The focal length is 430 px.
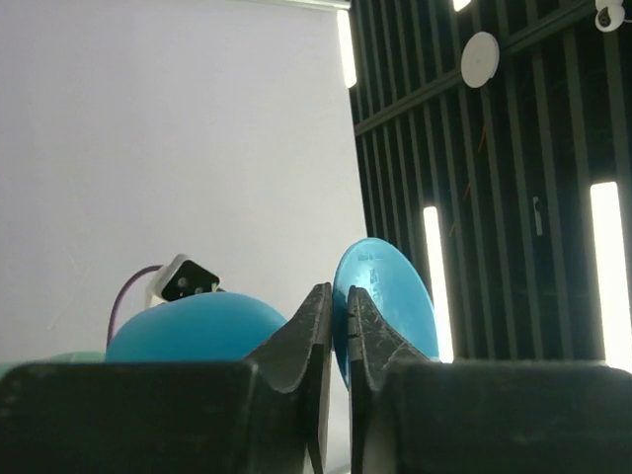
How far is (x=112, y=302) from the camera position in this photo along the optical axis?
76.6 centimetres

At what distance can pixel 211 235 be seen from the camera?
32.96 inches

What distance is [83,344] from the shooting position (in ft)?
2.452

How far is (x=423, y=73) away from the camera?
234.4 cm

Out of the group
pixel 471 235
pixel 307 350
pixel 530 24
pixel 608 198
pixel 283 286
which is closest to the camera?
pixel 307 350

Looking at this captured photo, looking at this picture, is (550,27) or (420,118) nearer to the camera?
(550,27)

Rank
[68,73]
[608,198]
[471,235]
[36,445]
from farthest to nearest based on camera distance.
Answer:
[471,235] → [608,198] → [68,73] → [36,445]

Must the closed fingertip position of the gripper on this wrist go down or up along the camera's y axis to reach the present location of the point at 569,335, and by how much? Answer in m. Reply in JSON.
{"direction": "down", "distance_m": 0.390}

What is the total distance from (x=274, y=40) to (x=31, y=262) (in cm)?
61.3

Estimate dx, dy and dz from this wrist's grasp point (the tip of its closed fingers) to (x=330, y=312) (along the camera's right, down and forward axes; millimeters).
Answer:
(-3, 1, -38)

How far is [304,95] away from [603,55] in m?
1.207

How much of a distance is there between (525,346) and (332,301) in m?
2.198

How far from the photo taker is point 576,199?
1663 mm

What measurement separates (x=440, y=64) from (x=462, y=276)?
114.6cm

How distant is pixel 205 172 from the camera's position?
2.741 ft

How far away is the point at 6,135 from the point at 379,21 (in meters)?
2.426

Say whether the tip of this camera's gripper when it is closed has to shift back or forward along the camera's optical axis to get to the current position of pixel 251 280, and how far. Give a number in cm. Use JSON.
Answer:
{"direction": "forward", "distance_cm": 71.8}

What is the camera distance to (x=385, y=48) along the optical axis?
2.621 meters

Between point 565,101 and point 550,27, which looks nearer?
point 550,27

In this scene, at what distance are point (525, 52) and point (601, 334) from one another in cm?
116.8

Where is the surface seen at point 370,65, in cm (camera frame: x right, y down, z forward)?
(36.7, -113.4, 280.2)

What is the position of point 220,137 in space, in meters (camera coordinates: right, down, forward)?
(-0.185, -0.194, 0.848)

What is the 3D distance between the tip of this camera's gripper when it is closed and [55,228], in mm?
733

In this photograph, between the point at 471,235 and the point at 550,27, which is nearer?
the point at 550,27

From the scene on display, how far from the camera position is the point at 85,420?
3.2 cm

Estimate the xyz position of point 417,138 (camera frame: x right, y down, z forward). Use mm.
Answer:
(600, -579, 2482)

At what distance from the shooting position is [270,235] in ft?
2.902
